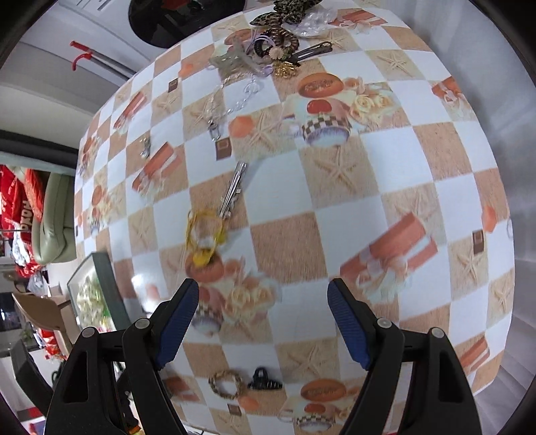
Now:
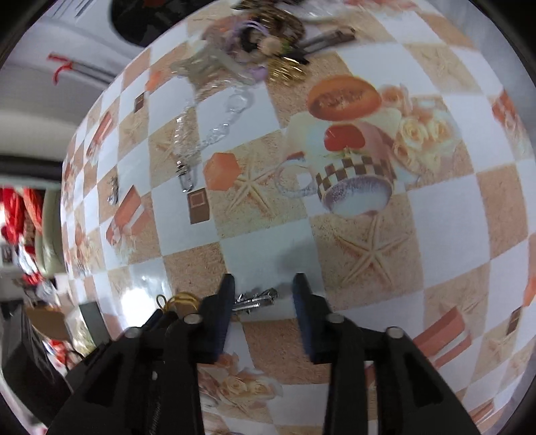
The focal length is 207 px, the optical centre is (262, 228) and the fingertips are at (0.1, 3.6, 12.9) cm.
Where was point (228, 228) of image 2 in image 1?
[244, 159]
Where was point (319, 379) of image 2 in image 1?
[310, 273]
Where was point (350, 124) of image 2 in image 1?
[323, 99]
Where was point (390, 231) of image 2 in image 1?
[349, 156]
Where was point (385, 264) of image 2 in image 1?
[349, 176]
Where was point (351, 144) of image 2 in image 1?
[323, 109]
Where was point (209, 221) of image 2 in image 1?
[231, 156]
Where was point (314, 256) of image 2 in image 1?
[301, 172]
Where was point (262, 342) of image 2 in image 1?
[265, 242]
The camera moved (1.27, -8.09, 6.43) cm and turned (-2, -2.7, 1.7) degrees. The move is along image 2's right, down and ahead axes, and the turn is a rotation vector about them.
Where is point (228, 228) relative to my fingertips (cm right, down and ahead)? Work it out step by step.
Match in image 1: (244, 159)
Lens distortion: small
Without the rotation = (244, 159) rotated by (2, 2.7, -1.7) degrees = (251, 152)
Parallax in y = 152 - 228 = -76 px
Pixels from centre = 152 - 228 = -76 px
Depth = (focal length × move down - pixels from centre × move ahead) / parallax = (207 × (-8.09) - (-76) × 6.43) / (-76) = (-1674.63 - (-488.68)) / (-76) = -1185.95 / (-76) = 15.6 cm
Right of the camera = (x - centre x) × depth / focal length = (228 - 262) × 15.6 / 207 = -2.6 cm
Down from the camera = (y - centre y) × depth / focal length = (228 - 228) × 15.6 / 207 = 0.0 cm
Offset = (right, down, depth) - fingertips = (-2.6, 0.0, 15.6) - (0.1, 3.6, 12.9) = (-2.7, -3.6, 2.7) cm
Is that point where the fingertips would close? no
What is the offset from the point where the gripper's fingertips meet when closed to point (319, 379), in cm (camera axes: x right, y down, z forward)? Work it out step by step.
Match in image 1: (310, 273)
Lens distortion: too large to triangulate
Estimated depth ≈ 12.4 cm
Right of the camera ≈ 4.4 cm
Down from the camera ≈ 11.8 cm
Offset = (right, down, depth) - fingertips = (4.4, 11.8, 12.4) - (0.1, 3.6, 12.9) = (4.3, 8.2, -0.5) cm
Is that point where the fingertips would close? no
